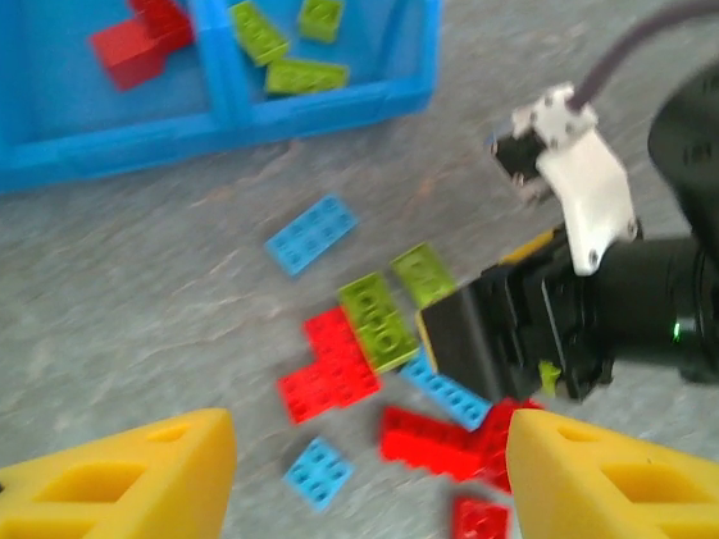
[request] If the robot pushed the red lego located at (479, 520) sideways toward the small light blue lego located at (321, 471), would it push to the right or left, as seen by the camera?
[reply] left
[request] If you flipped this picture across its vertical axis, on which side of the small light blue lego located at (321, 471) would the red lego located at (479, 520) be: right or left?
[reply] left
